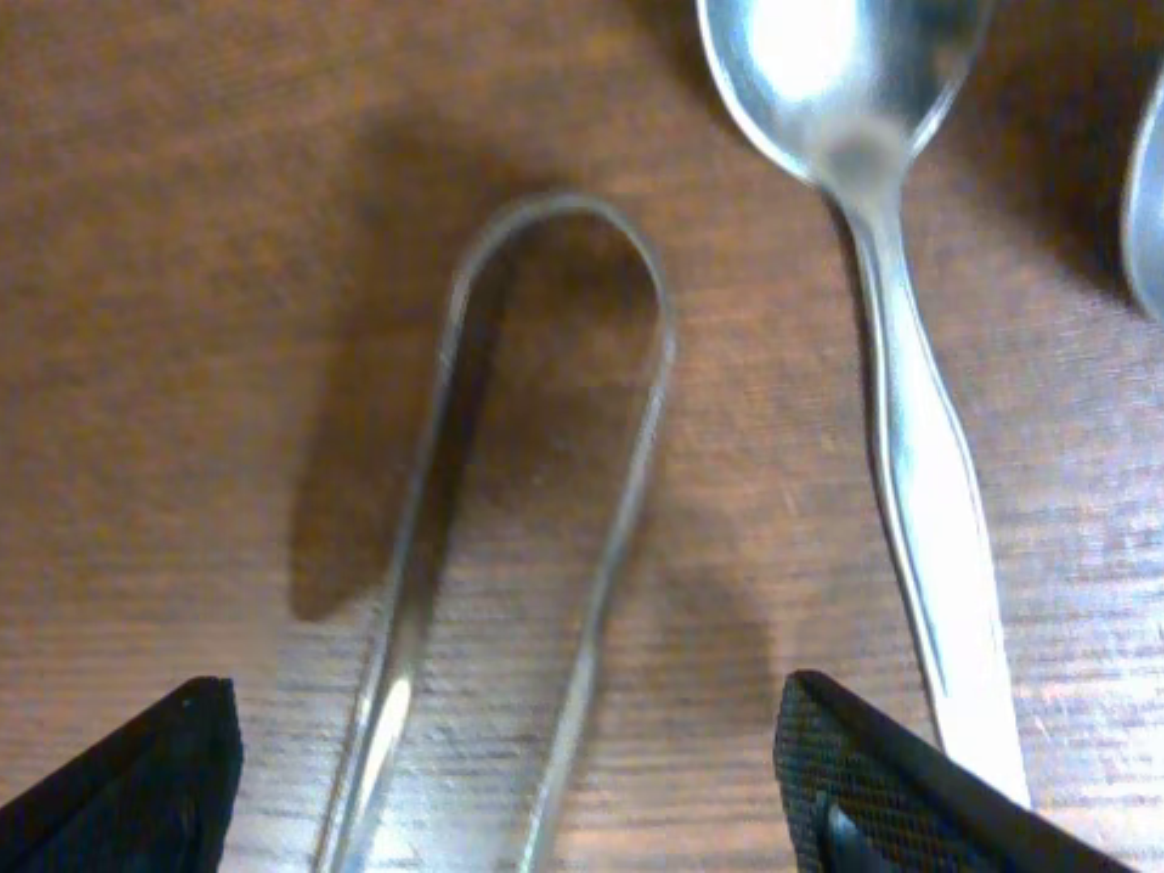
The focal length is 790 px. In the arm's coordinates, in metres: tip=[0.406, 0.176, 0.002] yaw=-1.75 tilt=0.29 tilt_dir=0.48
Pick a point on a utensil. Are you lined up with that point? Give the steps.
Utensil: pixel (837, 69)
Going straight down, the gripper lands at: (526, 655)
Offset right in the image ≈ 0.033 m
Offset up in the image ≈ 0.074 m
Image right, in the arm's axes = (cos(yaw), sin(yaw)) = (cos(-1.75), sin(-1.75)) = (-0.178, -0.984)
Image up, in the arm's axes = (-sin(yaw), cos(yaw)) = (0.984, -0.178)
Move = offset right × image right + offset up × image up = 0.033 × (-0.178, -0.984) + 0.074 × (0.984, -0.178) = (0.067, -0.046) m
Goal = tip + move = (0.406, 0.176) + (0.067, -0.046) = (0.473, 0.130) m
Distance to move = √(0.067² + (-0.046)²) = 0.081 m
Lined up (within 0.02 m)? 0.081 ≥ 0.02, so no
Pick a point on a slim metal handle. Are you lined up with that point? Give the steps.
Slim metal handle: pixel (929, 492)
Going straight down, the gripper lands at: (526, 655)
Offset right in the image ≈ 0.049 m
Offset up in the image ≈ 0.027 m
Image right, in the arm's axes = (cos(yaw), sin(yaw)) = (cos(-1.75), sin(-1.75)) = (-0.178, -0.984)
Image up, in the arm's axes = (-sin(yaw), cos(yaw)) = (0.984, -0.178)
Move = offset right × image right + offset up × image up = 0.049 × (-0.178, -0.984) + 0.027 × (0.984, -0.178) = (0.018, -0.053) m
Goal = tip + move = (0.406, 0.176) + (0.018, -0.053) = (0.424, 0.123) m
Distance to move = √(0.018² + (-0.053)²) = 0.056 m
Lined up (within 0.02 m)? 0.056 ≥ 0.02, so no
